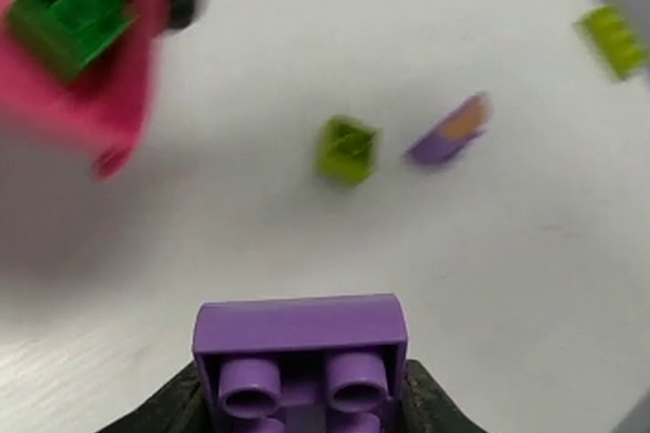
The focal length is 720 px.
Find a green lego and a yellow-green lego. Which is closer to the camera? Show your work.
Green lego: pixel (347, 140), depth ≈ 44.5 cm
Yellow-green lego: pixel (610, 30), depth ≈ 63.3 cm
Comparison: 44.5 < 63.3
Closer: green lego
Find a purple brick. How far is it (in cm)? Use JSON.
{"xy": [300, 373], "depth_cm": 12.0}
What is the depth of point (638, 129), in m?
0.631
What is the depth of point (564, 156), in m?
0.572
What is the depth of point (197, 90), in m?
0.429
